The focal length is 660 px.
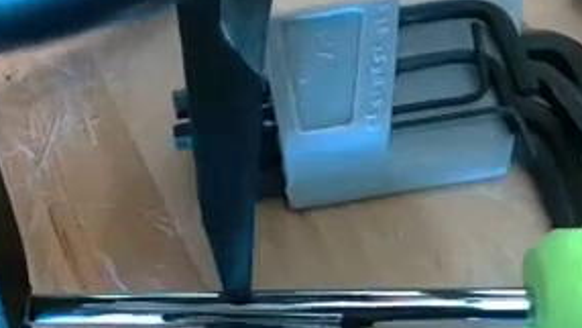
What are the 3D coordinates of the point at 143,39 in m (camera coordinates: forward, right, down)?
(0.156, -0.035, -0.029)

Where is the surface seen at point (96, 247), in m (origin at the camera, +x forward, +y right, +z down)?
(0.124, -0.038, 0.016)

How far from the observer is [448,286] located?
0.118 m

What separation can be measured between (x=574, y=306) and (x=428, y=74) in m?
0.052

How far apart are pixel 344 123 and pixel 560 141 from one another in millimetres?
38

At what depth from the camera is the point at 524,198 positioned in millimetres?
127

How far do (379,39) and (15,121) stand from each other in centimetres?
8.0

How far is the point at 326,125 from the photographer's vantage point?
0.124 metres

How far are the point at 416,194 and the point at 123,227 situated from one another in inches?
2.23

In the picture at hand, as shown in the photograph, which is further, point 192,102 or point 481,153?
point 481,153

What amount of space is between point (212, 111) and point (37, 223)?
0.180 ft

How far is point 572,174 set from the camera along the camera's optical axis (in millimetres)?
123

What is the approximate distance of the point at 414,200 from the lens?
5.05 inches

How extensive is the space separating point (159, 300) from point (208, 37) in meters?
0.046

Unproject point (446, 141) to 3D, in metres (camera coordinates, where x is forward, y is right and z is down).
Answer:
(0.125, 0.028, -0.004)

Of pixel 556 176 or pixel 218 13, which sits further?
pixel 556 176

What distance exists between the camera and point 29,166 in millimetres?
136

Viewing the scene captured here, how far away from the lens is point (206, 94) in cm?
9.4

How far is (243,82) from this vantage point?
0.311 feet

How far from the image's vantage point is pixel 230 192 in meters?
0.099

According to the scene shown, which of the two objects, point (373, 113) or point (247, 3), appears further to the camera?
point (373, 113)
